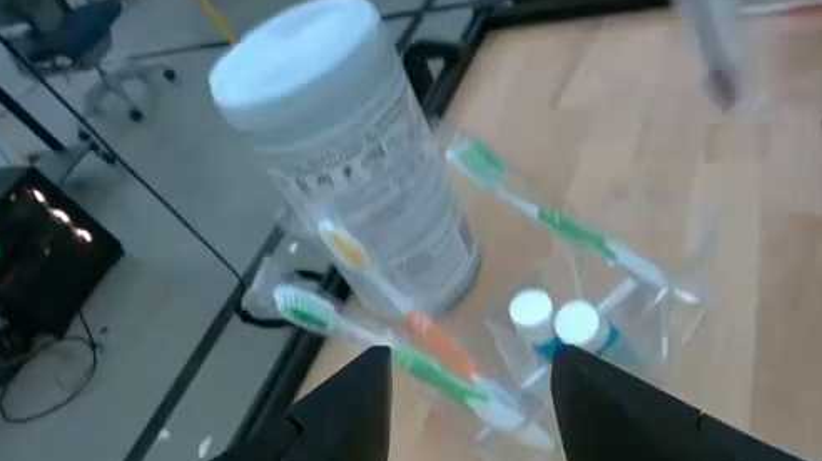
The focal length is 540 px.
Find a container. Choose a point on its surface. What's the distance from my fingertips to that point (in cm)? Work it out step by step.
Where the fingertips would meet: at (469, 363), depth ≈ 11.0 cm
Container: at (316, 102), depth ≈ 27.7 cm
Ahead = object depth - fingertip depth = 27.7 - 11.0 = 16.7 cm
Right of the fingertips ≈ -6.3 cm
Down from the fingertips ≈ -10.4 cm
Total distance = √(ahead² + right² + down²) = √(16.7² + (-6.3)² + (-10.4)²) = 20.7 cm
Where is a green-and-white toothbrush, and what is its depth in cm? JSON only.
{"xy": [308, 311], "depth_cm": 25.0}
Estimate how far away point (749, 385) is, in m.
0.305
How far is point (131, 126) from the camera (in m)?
3.099
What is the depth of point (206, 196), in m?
2.310
